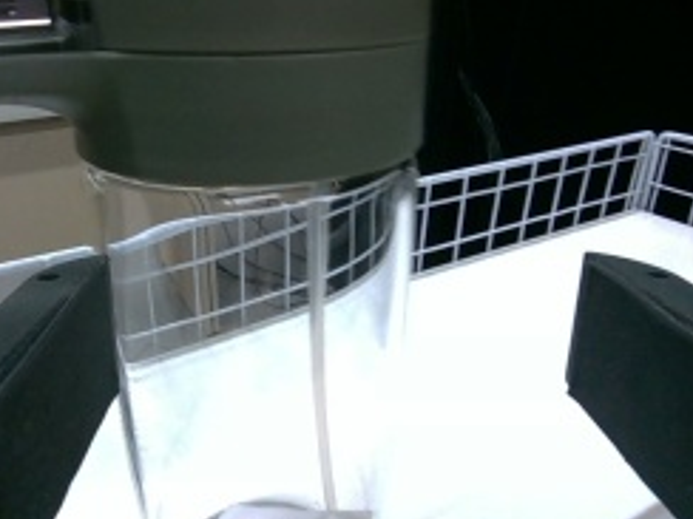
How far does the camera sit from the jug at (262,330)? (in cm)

10.1

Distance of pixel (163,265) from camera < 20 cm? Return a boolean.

True

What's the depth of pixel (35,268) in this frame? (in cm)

21.1

